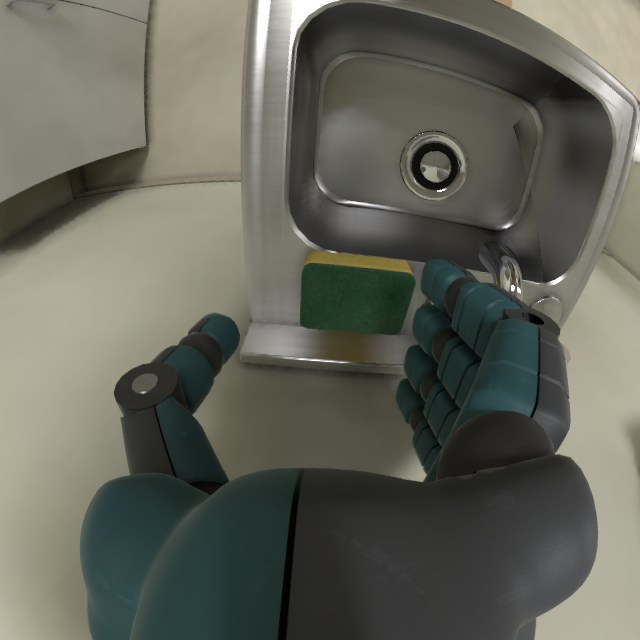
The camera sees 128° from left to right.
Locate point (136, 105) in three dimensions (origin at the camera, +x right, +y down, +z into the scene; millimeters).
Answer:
(-687, -803, 698)

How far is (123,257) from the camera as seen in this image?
0.44 metres

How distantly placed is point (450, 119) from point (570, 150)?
0.16 m

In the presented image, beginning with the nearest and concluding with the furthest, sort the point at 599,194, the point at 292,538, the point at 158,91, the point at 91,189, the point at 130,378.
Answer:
the point at 292,538
the point at 130,378
the point at 599,194
the point at 158,91
the point at 91,189

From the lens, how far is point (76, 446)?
170mm

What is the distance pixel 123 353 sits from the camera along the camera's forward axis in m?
0.26

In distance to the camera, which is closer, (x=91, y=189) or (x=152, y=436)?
(x=152, y=436)

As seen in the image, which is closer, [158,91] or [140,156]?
[158,91]

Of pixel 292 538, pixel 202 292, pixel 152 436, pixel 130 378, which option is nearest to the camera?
pixel 292 538

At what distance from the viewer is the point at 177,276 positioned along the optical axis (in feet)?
1.28

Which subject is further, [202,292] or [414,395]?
[202,292]

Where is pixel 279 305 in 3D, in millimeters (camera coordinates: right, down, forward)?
(-41, -15, 285)

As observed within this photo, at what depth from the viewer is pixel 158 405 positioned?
9.6cm

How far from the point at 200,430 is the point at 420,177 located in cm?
34.4

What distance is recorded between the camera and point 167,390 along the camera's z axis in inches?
4.06

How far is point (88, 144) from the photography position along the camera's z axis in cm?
55.0

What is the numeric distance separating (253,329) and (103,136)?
93.0 centimetres

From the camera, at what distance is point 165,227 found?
550 millimetres

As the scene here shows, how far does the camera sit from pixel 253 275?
26.3 cm

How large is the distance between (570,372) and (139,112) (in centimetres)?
142.0

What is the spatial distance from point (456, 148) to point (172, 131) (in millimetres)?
1083

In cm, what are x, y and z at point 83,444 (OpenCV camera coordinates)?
(-20.8, 10.9, 17.3)

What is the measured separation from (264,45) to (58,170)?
78.2 centimetres
